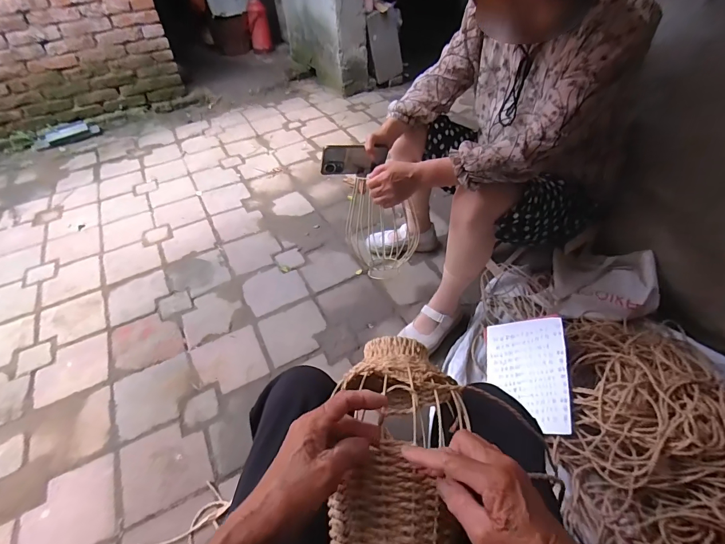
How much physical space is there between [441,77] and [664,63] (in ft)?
1.632

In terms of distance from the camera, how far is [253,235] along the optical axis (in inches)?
59.62

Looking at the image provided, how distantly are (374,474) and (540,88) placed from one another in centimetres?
81.7

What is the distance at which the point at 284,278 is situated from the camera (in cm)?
133.9

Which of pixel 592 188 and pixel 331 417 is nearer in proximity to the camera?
pixel 331 417

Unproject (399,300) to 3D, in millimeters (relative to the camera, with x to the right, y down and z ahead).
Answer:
(118, 91, 1216)

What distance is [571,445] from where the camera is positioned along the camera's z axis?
786mm

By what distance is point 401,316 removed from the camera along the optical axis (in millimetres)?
1175

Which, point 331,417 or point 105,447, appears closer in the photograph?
point 331,417

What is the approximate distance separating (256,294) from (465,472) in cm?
107.5

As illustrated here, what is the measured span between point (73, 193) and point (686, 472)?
242.7 cm

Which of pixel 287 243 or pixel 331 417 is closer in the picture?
pixel 331 417

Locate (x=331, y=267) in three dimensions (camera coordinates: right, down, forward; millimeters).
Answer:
(-109, -15, 1351)

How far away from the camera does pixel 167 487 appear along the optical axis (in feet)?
2.854

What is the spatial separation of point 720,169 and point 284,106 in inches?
88.49

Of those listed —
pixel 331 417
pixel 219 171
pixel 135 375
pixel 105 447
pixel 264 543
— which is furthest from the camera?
pixel 219 171

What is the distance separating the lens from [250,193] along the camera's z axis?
5.720ft

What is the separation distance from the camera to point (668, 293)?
42.40 inches

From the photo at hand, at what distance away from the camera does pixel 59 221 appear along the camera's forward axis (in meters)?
1.654

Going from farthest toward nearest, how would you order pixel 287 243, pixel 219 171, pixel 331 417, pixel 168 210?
pixel 219 171, pixel 168 210, pixel 287 243, pixel 331 417

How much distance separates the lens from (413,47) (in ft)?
7.978

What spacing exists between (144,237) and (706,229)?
180.6 cm

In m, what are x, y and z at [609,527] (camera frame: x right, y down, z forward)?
(0.478, 0.493, 0.736)
